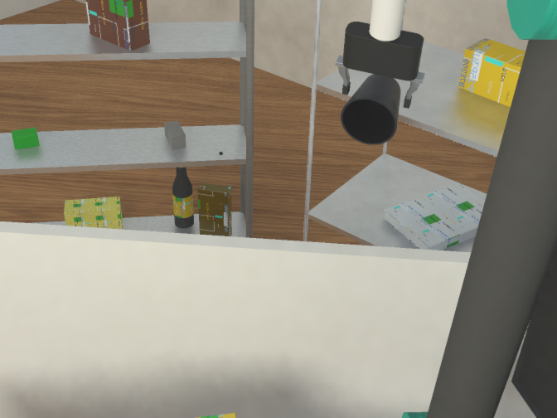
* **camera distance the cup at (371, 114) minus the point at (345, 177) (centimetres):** -147.9
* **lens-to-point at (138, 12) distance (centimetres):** 182.5
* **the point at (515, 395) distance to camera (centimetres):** 97.7
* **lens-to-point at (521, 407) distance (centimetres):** 99.0
